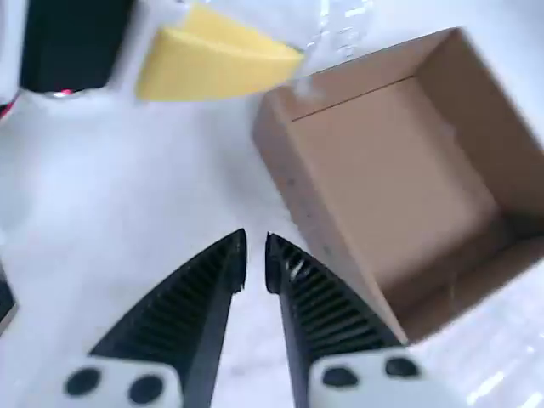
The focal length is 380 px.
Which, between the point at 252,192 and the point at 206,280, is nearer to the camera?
the point at 206,280

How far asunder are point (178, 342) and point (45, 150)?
212mm

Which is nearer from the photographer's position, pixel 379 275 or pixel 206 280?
pixel 206 280

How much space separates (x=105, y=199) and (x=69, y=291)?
0.058m

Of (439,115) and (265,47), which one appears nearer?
(265,47)

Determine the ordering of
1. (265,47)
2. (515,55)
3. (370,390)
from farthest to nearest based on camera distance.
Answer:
(515,55)
(265,47)
(370,390)

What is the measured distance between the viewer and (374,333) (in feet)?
0.297

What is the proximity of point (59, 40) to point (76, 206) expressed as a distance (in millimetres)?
161

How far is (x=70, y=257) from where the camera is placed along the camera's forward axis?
22.5 centimetres

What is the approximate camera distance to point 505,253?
27.7 centimetres

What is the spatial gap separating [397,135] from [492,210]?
92 mm

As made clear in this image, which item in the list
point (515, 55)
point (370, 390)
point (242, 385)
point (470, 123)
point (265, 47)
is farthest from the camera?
point (515, 55)

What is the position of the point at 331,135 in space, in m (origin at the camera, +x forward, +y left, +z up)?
(0.291, -0.039, 0.052)

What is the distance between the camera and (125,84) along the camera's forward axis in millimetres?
119

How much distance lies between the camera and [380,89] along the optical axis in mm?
318

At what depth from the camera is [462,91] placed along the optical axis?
0.974ft

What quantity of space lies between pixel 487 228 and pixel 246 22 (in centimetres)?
24.8

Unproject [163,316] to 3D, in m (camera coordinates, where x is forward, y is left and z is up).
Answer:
(0.095, 0.029, -0.028)

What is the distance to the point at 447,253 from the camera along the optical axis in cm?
27.2

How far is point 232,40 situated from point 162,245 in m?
0.150

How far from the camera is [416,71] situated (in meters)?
0.327

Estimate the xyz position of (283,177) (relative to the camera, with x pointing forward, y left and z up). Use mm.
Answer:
(251, -2, 18)

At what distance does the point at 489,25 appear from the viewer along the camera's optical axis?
37.0cm
